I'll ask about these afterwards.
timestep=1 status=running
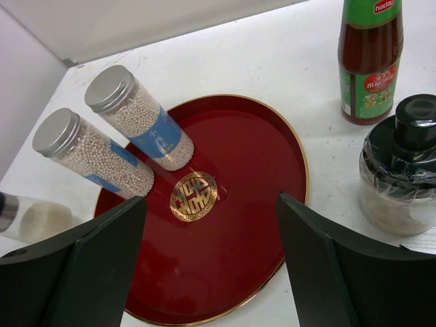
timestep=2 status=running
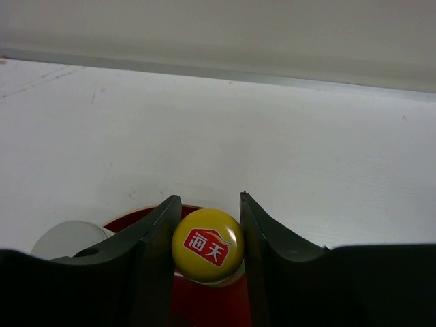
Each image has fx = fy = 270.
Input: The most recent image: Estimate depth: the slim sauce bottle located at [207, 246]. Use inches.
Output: 4.4 inches
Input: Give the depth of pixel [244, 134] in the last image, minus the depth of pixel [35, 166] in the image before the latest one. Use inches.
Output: -7.5 inches
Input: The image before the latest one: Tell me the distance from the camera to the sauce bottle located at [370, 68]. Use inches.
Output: 9.2 inches
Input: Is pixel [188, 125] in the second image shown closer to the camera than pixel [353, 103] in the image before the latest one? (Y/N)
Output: N
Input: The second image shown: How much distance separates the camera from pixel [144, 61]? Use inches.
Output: 18.8 inches
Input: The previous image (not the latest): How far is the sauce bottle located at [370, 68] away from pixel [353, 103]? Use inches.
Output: 2.0 inches
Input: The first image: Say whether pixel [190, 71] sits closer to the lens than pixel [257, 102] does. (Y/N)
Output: N
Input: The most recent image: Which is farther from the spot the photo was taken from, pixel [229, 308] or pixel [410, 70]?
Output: Pixel [410, 70]
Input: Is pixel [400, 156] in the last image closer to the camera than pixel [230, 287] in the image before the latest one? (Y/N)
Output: N
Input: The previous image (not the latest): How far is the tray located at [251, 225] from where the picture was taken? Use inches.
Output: 11.9 inches
